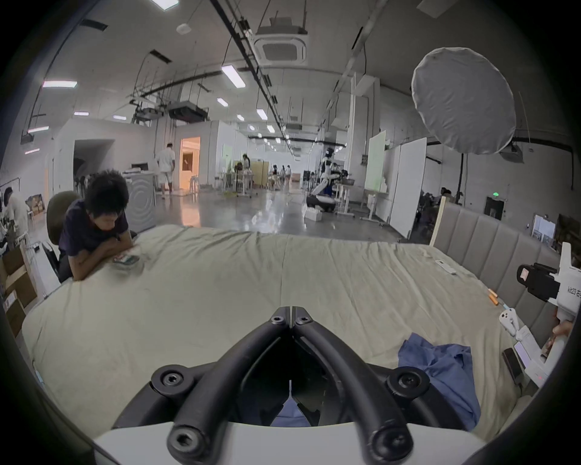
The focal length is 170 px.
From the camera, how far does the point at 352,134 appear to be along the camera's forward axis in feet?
16.299

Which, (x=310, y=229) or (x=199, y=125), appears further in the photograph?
(x=199, y=125)

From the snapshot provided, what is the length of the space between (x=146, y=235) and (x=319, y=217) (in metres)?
2.813

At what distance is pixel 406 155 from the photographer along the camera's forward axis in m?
2.552

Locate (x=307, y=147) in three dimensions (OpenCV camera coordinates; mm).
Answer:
(689, -3445, 6375)

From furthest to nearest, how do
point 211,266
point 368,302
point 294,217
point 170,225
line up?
1. point 294,217
2. point 170,225
3. point 211,266
4. point 368,302

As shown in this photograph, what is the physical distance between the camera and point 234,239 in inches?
32.74

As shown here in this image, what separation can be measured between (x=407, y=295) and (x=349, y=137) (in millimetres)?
6145

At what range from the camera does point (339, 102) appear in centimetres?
522.9

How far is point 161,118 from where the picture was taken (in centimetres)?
450.3

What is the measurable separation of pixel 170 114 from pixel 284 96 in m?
4.561

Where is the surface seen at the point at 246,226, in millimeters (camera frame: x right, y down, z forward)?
(-707, -105, 2711)

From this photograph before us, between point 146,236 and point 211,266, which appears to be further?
point 146,236

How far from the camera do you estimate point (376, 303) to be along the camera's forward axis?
1.513ft

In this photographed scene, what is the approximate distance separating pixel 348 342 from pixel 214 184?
22.436 feet

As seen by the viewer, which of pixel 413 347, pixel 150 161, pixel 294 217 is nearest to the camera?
pixel 413 347

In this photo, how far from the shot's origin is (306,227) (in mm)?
2806

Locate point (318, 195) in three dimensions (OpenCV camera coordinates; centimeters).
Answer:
(65.7, -90.3, 399.0)

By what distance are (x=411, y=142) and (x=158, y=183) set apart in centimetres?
798.4

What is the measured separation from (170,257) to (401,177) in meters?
3.606

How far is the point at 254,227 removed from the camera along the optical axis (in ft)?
8.883

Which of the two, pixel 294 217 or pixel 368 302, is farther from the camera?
pixel 294 217

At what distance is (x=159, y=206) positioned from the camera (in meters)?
3.629
